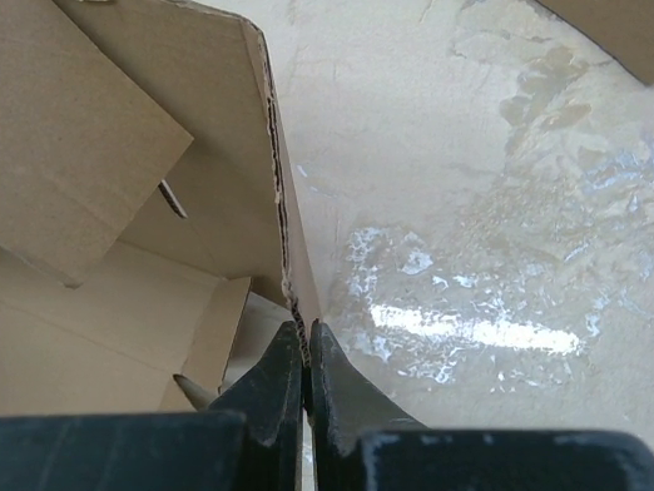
**Question:** Is the box seen at column 99, row 199 farther from the right or left edge of the photo?
**Answer:** right

**Question:** In a left-right mirrored copy of this photo, which side shows the cardboard seen at column 640, row 11, right or left?
**Answer:** left

